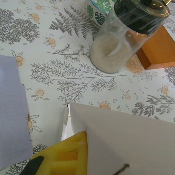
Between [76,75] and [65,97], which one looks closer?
[65,97]

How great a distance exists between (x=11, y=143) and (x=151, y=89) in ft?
0.75

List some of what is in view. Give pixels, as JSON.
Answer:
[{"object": "glass jar", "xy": [121, 40]}]

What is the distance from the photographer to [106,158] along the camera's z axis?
0.06m

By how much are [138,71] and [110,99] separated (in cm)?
9.3

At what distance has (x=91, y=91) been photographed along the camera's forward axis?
8.22 inches

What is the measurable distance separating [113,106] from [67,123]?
7.3 centimetres

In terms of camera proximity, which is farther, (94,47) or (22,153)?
(94,47)

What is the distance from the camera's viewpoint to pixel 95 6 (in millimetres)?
222

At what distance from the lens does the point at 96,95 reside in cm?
20.9

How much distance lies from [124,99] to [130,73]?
5.9cm

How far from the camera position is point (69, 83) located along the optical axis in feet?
0.66

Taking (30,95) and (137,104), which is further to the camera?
(137,104)

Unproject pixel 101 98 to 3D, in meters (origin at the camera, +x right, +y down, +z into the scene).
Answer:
(0.021, 0.016, 0.209)

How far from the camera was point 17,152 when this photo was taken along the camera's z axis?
0.451ft

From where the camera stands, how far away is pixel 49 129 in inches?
6.45

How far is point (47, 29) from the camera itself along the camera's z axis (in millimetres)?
236

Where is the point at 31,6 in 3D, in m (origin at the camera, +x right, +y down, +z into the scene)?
(-0.100, -0.143, 0.249)
